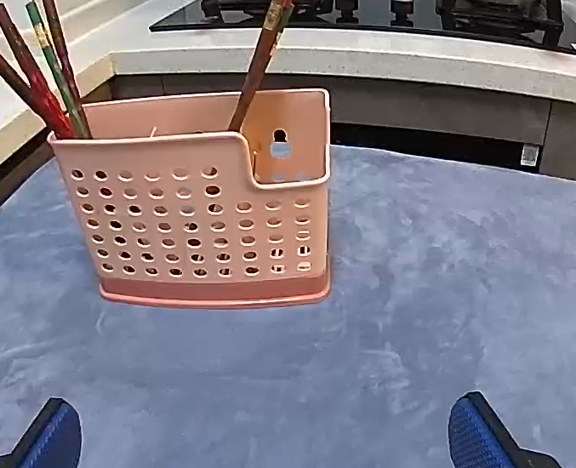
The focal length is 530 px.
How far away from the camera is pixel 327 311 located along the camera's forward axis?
38.8 cm

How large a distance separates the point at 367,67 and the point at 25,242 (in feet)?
1.621

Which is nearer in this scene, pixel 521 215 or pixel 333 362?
pixel 333 362

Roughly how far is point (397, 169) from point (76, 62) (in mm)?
539

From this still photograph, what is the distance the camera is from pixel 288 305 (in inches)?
15.50

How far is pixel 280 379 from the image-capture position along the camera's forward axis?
34.0 cm

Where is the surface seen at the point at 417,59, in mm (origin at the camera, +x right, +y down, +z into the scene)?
(176, -239, 676)

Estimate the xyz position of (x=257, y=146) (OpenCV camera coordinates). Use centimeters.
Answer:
(-2.2, -6.4, 38.2)

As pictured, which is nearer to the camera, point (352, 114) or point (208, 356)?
point (208, 356)

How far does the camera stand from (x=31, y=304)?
0.402m

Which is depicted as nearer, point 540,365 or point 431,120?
point 540,365

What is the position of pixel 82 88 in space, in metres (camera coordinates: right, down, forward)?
(-0.305, -0.222, 0.726)

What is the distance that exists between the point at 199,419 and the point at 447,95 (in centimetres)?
57.3

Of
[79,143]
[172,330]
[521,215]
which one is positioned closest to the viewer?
[79,143]

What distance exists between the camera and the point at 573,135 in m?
0.684

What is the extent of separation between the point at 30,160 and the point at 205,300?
39.7 cm

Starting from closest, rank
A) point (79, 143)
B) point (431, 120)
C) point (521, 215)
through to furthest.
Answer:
point (79, 143)
point (521, 215)
point (431, 120)

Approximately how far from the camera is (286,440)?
11.92 inches

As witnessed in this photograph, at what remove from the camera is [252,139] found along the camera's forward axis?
37.7 centimetres

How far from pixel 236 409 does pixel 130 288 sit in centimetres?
13.8

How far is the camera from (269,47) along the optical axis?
0.324m

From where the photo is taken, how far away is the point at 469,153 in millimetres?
754

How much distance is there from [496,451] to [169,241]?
305 millimetres
